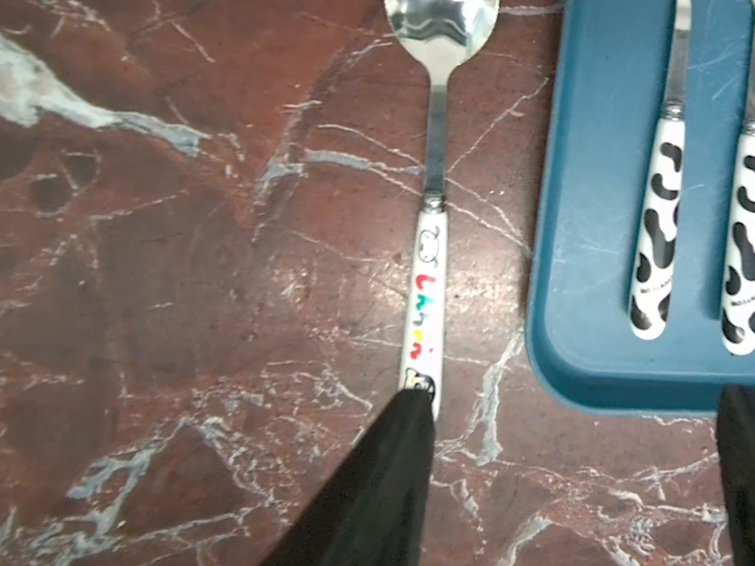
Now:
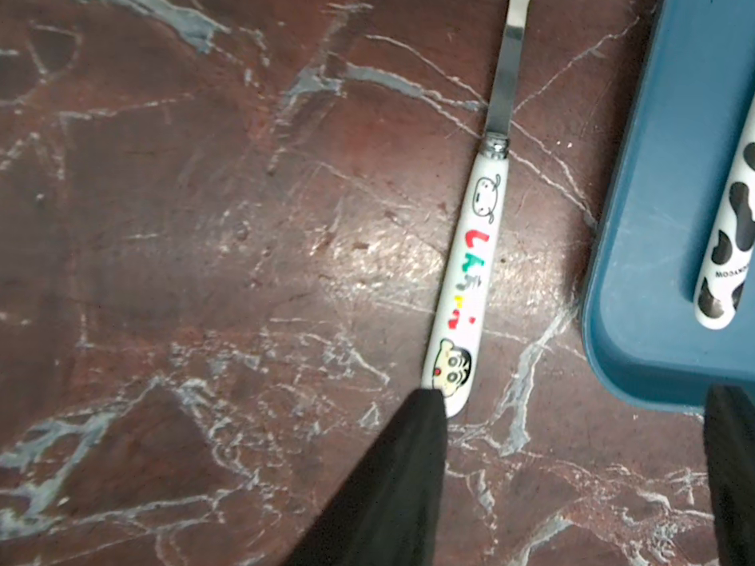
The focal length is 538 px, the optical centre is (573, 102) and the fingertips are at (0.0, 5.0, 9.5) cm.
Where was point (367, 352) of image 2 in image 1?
[351, 384]
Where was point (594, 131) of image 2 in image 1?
[522, 178]
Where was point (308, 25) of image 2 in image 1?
[271, 124]
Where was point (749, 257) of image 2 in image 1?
[671, 272]
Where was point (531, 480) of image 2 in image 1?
[509, 486]
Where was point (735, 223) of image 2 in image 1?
[651, 245]
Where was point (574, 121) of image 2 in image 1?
[503, 172]
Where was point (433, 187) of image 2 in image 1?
[388, 241]
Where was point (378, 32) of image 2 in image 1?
[327, 121]
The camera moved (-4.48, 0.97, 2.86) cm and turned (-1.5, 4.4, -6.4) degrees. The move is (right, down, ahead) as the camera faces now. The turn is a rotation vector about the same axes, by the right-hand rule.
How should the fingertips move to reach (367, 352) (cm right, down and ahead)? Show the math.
Match in image 1: (351, 384)
Lens distortion: small
Corrected for the turn = (351, 384) rotated by (1.5, -4.4, 6.4) degrees = (274, 347)
Disparity in x = 274 − 367 = -93 px
Pixels from centre = 274 − 573 = -299 px
Depth = (focal length × move right − pixels from centre × move ahead) / disparity = (538 × (-4.48) − (-299) × 2.86) / (-93) = (-2410.24 − (-855.14)) / (-93) = -1555.1 / (-93) = 16.7 cm
Right of the camera ≈ -6.4 cm
Down from the camera ≈ 7.3 cm
Offset = (right, down, depth) − fingertips = (-6.4, 7.3, 16.7) − (0.0, 5.0, 9.5) = (-6.4, 2.3, 7.2) cm
If I closed now, would that point be between the fingertips? no
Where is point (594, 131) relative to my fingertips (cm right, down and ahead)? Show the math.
Match in image 1: (522, 178)
Lens distortion: small
Corrected for the turn = (522, 178) rotated by (1.5, -4.4, 6.4) degrees = (473, 156)
Disparity in x = 473 − 594 = -121 px
Pixels from centre = 473 − 573 = -100 px
Depth = (focal length × move right − pixels from centre × move ahead) / disparity = (538 × (-4.48) − (-100) × 2.86) / (-121) = (-2410.24 − (-286)) / (-121) = -2124.24 / (-121) = 17.6 cm
Right of the camera = (x − centre x) × depth / focal length = (594 − 573) × 17.6 / 538 = 0.7 cm
Down from the camera = (y − centre y) × depth / focal length = (131 − 102) × 17.6 / 538 = 0.9 cm
Offset = (right, down, depth) − fingertips = (0.7, 0.9, 17.6) − (0.0, 5.0, 9.5) = (0.7, -4.1, 8.1) cm
If I closed now, would that point be between the fingertips? no
